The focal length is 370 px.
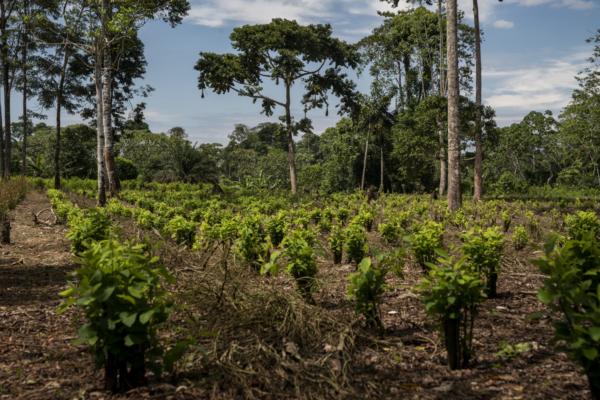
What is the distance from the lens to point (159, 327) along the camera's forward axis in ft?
9.77

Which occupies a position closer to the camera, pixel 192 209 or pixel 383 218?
pixel 383 218

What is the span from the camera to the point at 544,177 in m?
33.9

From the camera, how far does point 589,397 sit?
6.78 feet

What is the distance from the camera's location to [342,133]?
33750mm

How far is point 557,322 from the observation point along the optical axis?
6.31 ft

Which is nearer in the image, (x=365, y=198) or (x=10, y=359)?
(x=10, y=359)

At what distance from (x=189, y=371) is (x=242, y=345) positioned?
17.7 inches

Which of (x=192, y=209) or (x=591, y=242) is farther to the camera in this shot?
(x=192, y=209)

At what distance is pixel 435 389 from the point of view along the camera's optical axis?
2295mm

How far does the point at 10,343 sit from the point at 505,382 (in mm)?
3739

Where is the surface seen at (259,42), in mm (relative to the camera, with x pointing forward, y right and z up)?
(21594, -2367, 9335)

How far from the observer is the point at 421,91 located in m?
31.5

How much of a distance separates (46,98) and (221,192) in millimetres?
14086

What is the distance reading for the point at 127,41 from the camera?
46.6 feet

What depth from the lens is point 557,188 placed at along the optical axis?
25625mm

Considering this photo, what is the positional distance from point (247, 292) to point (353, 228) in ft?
6.20

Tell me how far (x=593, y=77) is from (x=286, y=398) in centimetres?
2903

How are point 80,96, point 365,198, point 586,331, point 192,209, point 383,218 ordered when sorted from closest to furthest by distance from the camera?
point 586,331
point 383,218
point 192,209
point 365,198
point 80,96

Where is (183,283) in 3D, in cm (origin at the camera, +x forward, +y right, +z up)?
(385, -123, -88)

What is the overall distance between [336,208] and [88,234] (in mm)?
9514

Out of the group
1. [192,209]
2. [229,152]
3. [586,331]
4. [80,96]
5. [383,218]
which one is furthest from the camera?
[229,152]

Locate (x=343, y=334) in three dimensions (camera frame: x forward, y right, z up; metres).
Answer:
(2.75, 0.33, -1.01)
